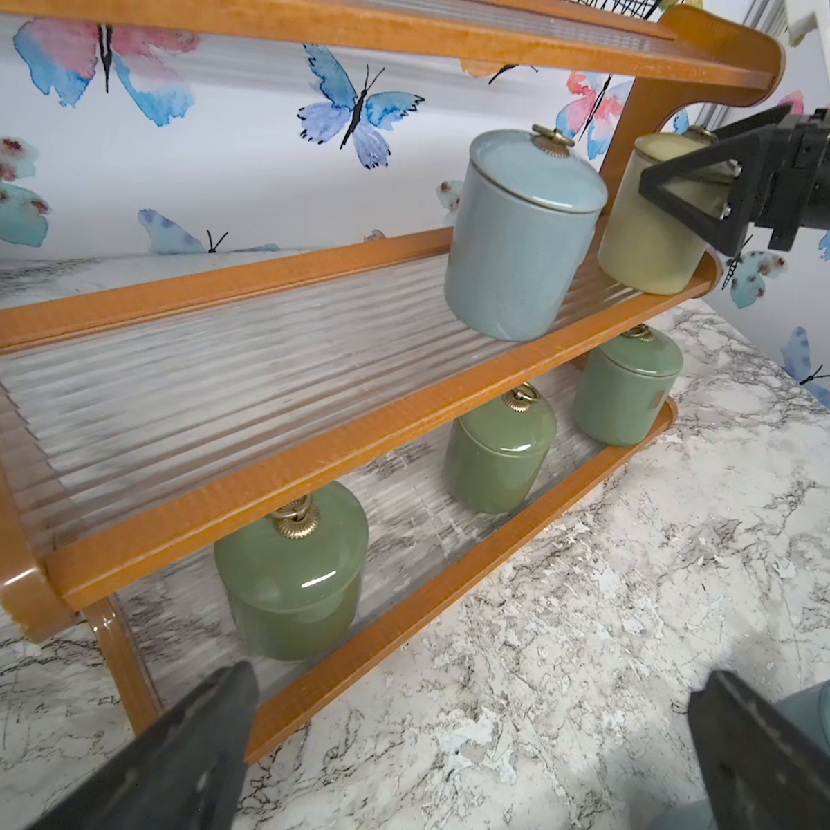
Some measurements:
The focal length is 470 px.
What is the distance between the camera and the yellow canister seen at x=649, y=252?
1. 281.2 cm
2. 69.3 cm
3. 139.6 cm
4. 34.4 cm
4
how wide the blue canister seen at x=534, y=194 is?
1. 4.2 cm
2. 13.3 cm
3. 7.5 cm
3
